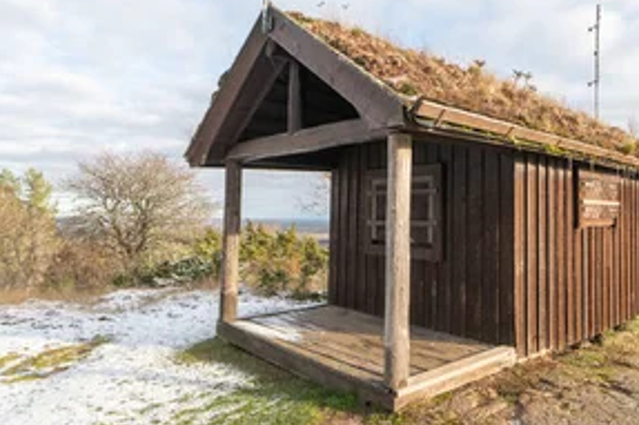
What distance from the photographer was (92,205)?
48.1 ft

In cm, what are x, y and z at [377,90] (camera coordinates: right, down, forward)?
(52, -101, 374)

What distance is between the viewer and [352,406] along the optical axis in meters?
4.33

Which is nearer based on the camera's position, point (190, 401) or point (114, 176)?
point (190, 401)

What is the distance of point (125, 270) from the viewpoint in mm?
14253

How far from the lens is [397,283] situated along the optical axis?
3.87m

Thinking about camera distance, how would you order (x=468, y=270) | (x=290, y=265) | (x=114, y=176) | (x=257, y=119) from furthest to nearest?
(x=114, y=176) > (x=290, y=265) > (x=257, y=119) > (x=468, y=270)

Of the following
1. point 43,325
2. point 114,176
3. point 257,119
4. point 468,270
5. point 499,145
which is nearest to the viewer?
point 499,145

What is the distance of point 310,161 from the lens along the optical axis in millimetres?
7448

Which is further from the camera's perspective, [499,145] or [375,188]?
[375,188]

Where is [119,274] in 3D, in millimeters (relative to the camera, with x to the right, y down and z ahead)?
(-4854, 1521, 14145)

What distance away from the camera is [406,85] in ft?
12.2

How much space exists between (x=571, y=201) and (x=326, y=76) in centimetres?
325

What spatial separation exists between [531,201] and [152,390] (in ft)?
14.2

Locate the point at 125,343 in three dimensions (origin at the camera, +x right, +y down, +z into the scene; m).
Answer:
(-2.39, 1.71, 7.30)

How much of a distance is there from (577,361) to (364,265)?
3161mm

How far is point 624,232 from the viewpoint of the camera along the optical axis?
19.4ft

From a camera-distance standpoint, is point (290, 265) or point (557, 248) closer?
point (557, 248)

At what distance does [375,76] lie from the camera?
3.82 metres

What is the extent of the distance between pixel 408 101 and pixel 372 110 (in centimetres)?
40

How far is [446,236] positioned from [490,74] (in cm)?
204

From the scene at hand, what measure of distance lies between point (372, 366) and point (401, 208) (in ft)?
5.71

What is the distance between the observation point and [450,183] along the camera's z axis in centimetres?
533
